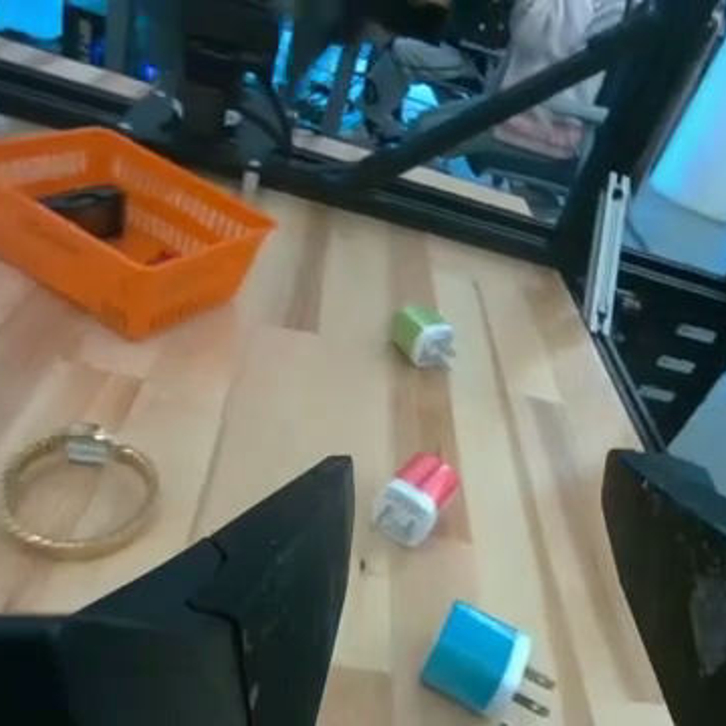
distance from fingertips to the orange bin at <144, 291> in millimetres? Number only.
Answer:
287
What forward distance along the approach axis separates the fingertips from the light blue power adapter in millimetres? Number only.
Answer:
95
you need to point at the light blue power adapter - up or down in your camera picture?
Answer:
down
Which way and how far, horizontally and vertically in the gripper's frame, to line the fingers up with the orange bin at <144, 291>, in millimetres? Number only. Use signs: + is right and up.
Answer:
(-160, -23)
